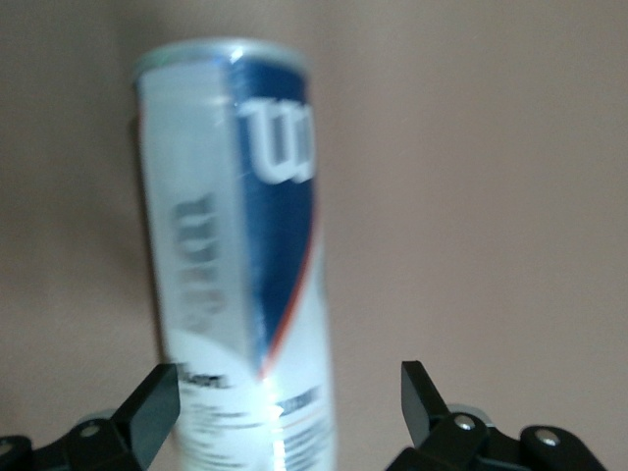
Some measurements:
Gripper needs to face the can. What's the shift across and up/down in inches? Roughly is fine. left: 1 in, then up: 2 in
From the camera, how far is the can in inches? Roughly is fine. approx. 6 in
